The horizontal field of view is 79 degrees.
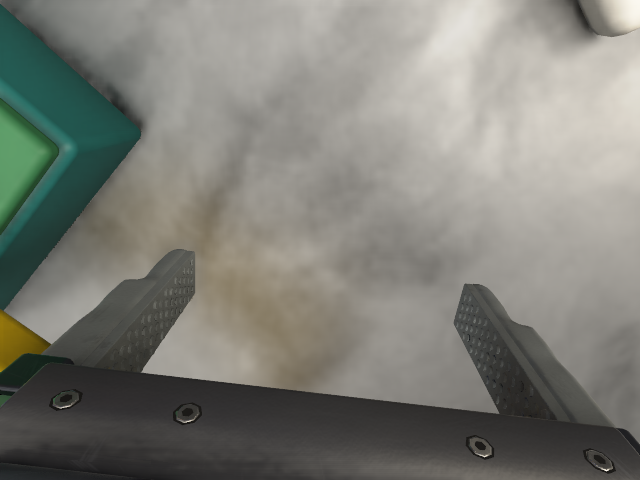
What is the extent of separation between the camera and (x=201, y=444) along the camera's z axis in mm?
61

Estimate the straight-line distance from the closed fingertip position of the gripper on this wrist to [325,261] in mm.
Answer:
25

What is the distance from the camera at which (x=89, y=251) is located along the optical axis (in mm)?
188

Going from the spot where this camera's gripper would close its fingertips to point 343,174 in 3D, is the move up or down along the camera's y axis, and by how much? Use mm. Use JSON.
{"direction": "up", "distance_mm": 49}

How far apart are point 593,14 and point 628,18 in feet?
0.038

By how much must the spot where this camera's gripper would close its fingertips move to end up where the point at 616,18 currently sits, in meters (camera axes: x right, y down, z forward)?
(0.097, -0.095, -0.033)

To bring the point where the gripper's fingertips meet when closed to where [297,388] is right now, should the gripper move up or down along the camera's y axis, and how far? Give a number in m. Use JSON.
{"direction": "down", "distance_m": 0.062}

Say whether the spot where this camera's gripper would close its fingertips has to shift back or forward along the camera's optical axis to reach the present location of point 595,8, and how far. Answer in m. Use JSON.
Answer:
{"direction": "back", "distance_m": 0.029}

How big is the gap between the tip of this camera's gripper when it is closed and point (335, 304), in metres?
0.035

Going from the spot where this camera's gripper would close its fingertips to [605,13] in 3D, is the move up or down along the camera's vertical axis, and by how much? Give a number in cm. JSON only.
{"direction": "up", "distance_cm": 9.7}

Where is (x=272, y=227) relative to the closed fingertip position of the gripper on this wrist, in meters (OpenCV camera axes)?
(-0.025, -0.026, 0.018)

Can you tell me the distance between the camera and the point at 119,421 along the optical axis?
6.3cm

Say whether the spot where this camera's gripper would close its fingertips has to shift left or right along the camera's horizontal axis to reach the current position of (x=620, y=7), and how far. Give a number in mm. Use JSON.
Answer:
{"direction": "right", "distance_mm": 96}

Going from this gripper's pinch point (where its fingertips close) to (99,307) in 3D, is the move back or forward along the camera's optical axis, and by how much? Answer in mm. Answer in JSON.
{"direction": "back", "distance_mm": 49}

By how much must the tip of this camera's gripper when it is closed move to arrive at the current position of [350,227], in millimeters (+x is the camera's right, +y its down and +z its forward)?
(11, -26, 17)

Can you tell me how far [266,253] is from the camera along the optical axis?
0.186 meters

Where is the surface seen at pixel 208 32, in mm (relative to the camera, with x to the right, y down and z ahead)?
(-44, -82, 152)

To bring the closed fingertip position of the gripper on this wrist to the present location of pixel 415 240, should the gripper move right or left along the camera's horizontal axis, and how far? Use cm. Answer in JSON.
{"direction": "right", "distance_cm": 4.2}
